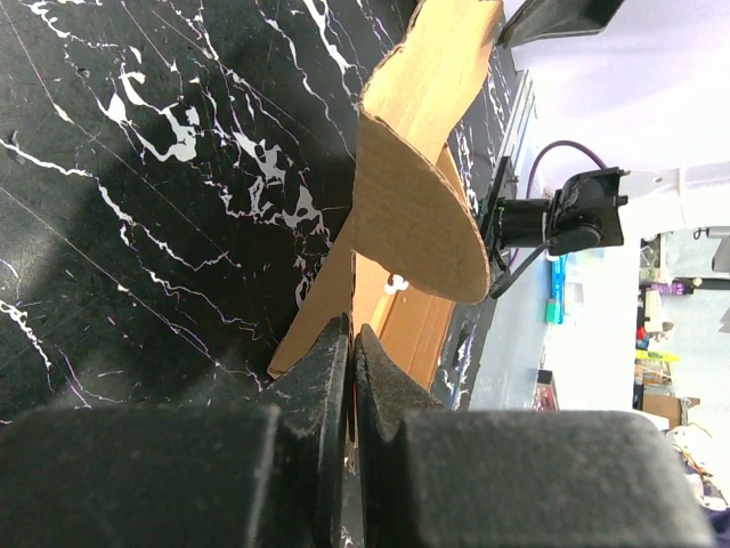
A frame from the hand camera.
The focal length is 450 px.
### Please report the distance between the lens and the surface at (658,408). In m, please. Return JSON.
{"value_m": 2.278}

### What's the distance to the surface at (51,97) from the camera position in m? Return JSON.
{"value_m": 0.146}

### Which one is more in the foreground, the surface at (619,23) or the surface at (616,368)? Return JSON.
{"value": "surface at (619,23)"}

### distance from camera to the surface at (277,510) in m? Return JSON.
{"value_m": 0.040}

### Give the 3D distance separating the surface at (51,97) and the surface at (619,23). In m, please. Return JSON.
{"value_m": 0.708}

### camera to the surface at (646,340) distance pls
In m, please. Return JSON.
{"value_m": 2.538}

